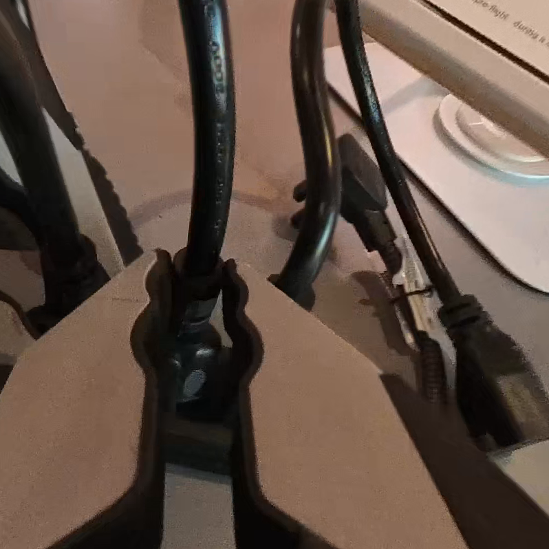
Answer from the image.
In terms of distance to the camera, between the spot at x=170, y=519 and the spot at x=276, y=284 the larger belongs to the spot at x=170, y=519.
In terms of distance to the camera, between the spot at x=310, y=166 and the spot at x=157, y=540 the larger belongs to the spot at x=310, y=166.
In terms of distance to the camera, between the spot at x=174, y=488 and the spot at x=311, y=90 the larger belongs to the spot at x=174, y=488.
Looking through the camera, the spot at x=409, y=151 is about 350 mm away.
